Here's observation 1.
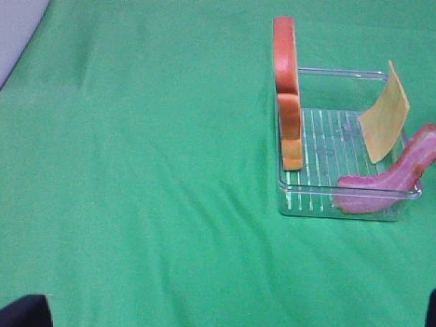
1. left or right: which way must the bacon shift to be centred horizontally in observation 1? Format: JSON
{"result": "left"}
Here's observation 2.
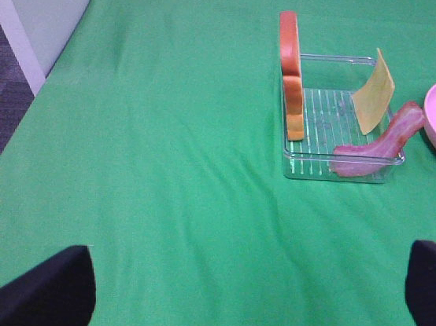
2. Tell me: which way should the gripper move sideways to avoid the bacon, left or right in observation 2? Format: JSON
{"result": "left"}
